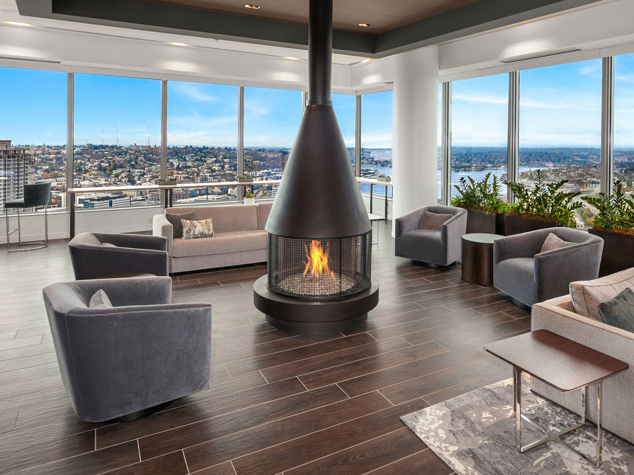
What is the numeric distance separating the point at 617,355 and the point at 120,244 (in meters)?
3.92

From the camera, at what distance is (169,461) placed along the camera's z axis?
2.30m

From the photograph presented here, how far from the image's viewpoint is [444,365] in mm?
3288

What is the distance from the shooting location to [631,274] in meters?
2.98

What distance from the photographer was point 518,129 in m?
6.94

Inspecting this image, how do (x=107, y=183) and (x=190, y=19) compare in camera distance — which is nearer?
(x=190, y=19)

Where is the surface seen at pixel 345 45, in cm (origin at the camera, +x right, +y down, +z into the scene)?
(35, -241, 587)

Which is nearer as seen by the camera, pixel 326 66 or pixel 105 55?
pixel 326 66

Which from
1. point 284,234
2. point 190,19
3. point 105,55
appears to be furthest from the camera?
point 105,55

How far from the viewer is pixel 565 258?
4117 mm

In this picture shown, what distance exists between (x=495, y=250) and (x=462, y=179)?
94.6 inches

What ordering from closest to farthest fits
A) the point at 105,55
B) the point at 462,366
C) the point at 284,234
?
1. the point at 462,366
2. the point at 284,234
3. the point at 105,55

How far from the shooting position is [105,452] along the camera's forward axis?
2374 mm

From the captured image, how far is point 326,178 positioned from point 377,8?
91.1 inches

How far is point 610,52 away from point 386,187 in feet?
13.9

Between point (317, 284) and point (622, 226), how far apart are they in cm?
345

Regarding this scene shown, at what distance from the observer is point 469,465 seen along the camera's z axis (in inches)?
88.3

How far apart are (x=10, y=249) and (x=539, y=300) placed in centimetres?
710

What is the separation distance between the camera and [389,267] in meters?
6.05

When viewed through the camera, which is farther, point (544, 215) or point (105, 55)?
point (105, 55)

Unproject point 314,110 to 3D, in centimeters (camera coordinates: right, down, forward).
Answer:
(-2, -108, 399)

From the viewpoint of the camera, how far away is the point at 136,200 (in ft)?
28.5

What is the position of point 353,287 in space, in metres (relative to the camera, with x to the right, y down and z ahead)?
(0.31, 0.42, 4.03)
